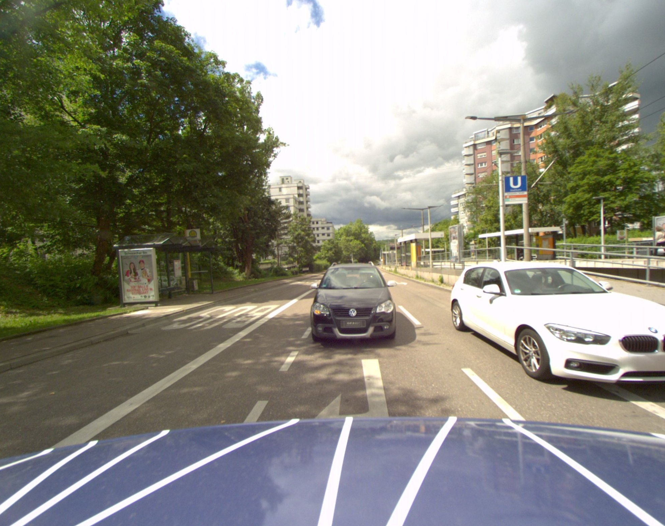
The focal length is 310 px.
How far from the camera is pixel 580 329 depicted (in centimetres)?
326

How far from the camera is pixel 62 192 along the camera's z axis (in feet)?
26.6

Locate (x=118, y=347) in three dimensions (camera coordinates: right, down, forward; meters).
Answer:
(-4.64, 1.85, 6.98)

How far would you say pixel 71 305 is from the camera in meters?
13.4

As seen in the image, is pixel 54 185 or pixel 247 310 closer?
pixel 54 185

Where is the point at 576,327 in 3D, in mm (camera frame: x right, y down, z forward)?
(2762, 732, 3290)

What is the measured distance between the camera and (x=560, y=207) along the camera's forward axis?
41761 millimetres

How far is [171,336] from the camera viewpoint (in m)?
7.78

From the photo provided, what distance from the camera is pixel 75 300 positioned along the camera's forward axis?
45.7ft

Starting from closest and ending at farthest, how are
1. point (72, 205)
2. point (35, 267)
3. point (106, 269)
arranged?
point (72, 205), point (35, 267), point (106, 269)

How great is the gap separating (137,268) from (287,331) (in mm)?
7536

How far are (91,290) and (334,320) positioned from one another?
13468 millimetres

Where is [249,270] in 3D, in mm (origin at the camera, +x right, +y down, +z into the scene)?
(-8039, 811, 30873)

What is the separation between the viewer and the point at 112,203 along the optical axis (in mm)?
13598

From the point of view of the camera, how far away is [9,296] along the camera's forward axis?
12477mm

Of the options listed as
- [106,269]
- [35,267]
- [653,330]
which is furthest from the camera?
[106,269]

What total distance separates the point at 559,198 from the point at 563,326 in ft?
186

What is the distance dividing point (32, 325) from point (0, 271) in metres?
4.97

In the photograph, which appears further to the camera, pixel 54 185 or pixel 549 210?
pixel 549 210

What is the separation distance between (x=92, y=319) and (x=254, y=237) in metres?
23.1

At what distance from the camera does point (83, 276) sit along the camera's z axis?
15.0 meters

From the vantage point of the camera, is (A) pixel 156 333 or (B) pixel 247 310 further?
(B) pixel 247 310

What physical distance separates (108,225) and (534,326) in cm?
1891
